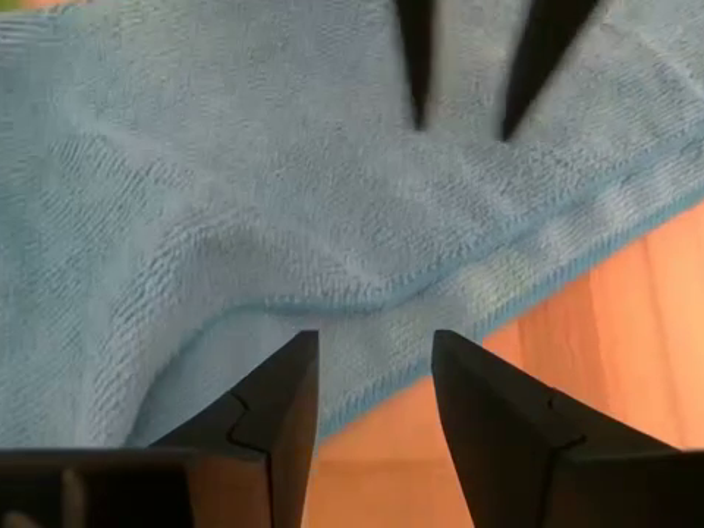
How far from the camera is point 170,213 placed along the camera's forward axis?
0.133 metres

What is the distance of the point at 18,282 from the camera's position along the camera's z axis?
0.127 meters

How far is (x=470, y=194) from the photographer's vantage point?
15.5 centimetres

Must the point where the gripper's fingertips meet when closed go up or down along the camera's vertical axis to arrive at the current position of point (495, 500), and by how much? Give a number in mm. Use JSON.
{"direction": "down", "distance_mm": 19}

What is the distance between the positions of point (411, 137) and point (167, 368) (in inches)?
4.09

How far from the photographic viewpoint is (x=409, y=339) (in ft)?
0.462

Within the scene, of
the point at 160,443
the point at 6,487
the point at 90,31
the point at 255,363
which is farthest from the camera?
the point at 90,31

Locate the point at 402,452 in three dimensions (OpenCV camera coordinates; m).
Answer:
(0.014, 0.053, 0.133)

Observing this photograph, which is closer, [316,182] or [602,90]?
[316,182]

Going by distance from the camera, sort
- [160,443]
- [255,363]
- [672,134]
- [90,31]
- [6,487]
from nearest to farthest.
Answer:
[6,487]
[160,443]
[255,363]
[90,31]
[672,134]

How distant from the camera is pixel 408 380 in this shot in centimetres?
13.8

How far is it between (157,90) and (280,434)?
13.1cm

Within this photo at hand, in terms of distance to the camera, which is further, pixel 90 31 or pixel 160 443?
pixel 90 31

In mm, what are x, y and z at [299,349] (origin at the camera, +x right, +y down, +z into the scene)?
(-10, 17, 92)

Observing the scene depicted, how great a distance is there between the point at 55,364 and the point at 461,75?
0.155 metres

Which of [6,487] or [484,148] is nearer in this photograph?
[6,487]

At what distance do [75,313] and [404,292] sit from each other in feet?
0.303

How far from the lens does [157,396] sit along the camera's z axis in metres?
0.126

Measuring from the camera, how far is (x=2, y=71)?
0.137 meters

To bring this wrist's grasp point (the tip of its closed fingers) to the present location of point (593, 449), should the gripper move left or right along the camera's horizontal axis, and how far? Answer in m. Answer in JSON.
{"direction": "right", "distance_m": 0.022}

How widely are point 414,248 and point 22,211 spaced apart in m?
0.115

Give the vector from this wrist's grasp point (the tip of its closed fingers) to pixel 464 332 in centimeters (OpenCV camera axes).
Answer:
(2.6, 0.1, 3.5)

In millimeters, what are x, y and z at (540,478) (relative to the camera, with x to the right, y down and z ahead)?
(25, 28, 63)

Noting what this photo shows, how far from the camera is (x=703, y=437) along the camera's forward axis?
0.147 metres

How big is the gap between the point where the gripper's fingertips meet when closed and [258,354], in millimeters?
42

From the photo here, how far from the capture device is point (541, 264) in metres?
0.154

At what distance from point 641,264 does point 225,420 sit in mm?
151
